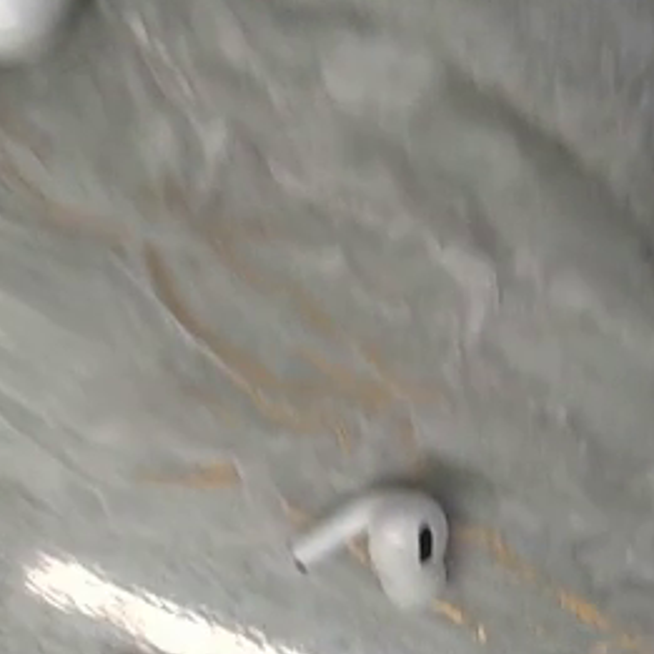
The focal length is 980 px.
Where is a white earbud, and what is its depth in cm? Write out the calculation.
Position in the image: (402, 524)
Edges: (326, 518), (445, 562)
Span in pixels = √((445 − 326)² + (562 − 518)²) = 127 px
True span ≈ 2.5 cm
Distance from the camera = focal length × true span ÷ span in pixels = 980 × 2.5 ÷ 127 = 19.3 cm
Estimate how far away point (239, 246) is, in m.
0.206
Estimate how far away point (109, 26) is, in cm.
21.6
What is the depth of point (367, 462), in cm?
19.7
